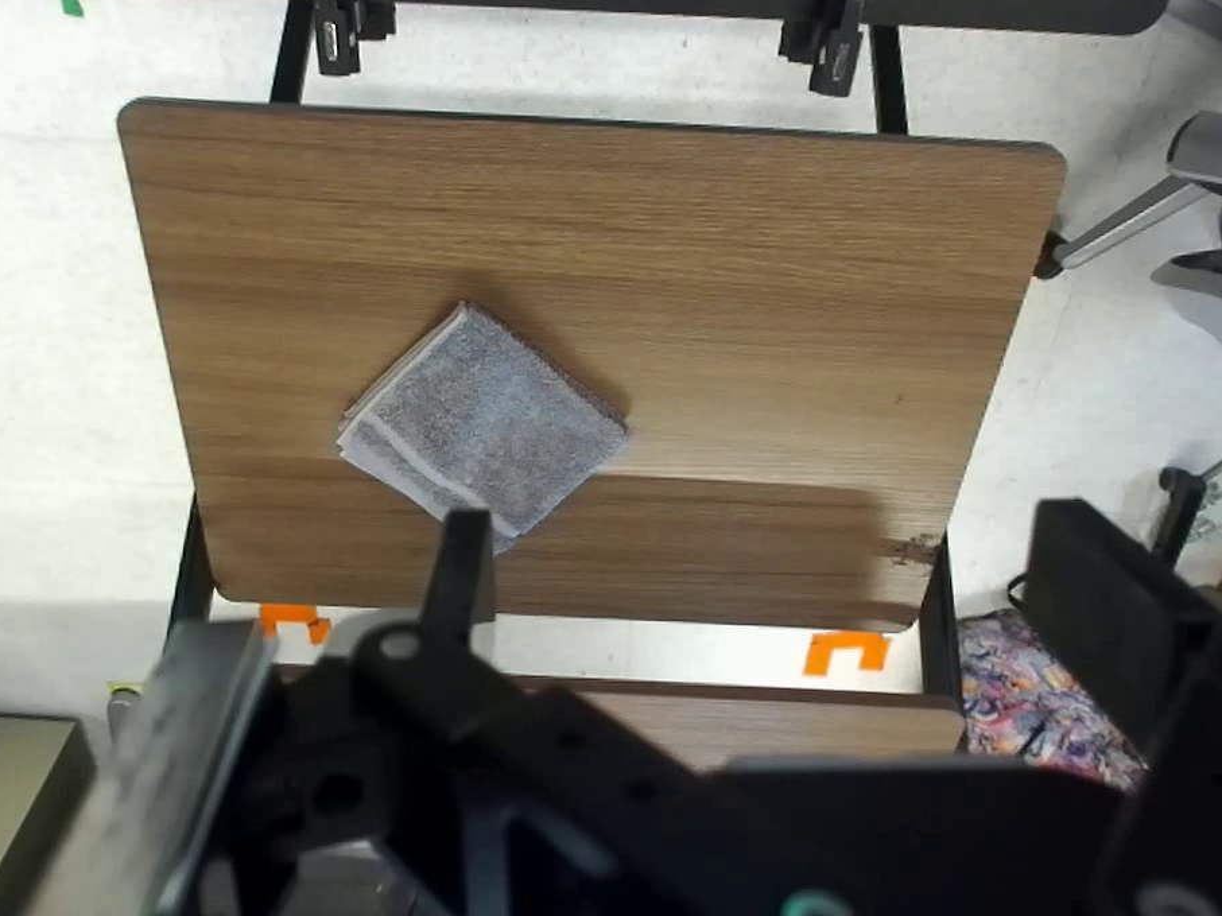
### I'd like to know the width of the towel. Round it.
16 cm.

